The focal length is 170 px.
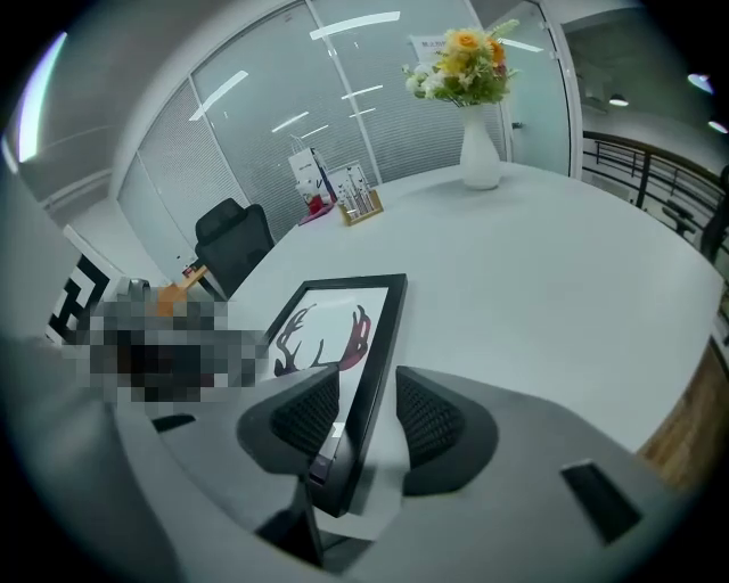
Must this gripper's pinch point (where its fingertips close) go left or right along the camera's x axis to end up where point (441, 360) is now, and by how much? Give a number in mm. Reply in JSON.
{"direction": "right", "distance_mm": 62}

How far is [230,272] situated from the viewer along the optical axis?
0.848 m

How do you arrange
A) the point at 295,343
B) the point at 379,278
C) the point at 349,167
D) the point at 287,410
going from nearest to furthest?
the point at 287,410
the point at 295,343
the point at 379,278
the point at 349,167

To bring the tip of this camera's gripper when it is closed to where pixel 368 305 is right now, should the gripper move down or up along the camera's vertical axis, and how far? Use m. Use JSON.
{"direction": "up", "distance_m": 0.035}

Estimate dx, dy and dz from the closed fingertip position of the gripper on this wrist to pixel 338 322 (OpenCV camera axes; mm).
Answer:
(-18, -20, 45)

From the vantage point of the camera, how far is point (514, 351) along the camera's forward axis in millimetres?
98

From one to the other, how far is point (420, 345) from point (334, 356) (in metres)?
0.071

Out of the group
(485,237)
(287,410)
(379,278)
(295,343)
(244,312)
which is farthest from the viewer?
(244,312)

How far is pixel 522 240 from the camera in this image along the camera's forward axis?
17.4 centimetres

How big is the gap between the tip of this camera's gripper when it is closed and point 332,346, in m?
0.040

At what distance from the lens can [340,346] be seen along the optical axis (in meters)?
0.138

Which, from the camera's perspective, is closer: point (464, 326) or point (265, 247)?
point (464, 326)

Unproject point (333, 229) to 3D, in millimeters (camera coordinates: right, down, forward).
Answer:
(-90, -152, 436)

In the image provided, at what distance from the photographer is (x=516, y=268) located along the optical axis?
14.9 cm

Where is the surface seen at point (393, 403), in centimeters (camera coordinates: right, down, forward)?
(2.0, 8.7, 11.1)

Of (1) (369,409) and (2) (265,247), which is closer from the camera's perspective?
(1) (369,409)

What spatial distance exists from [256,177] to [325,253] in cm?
129.3

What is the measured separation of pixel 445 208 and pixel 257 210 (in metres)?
1.009

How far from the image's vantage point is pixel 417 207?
36.0cm

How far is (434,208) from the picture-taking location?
12.86 inches

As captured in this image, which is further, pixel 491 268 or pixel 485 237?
pixel 485 237

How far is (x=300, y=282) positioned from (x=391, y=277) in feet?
0.560

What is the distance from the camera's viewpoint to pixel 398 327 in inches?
5.68

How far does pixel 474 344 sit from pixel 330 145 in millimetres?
1359

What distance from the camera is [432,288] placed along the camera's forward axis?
172mm

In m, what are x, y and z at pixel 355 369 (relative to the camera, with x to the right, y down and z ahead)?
(-0.008, 0.064, 0.123)

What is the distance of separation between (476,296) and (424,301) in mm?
51
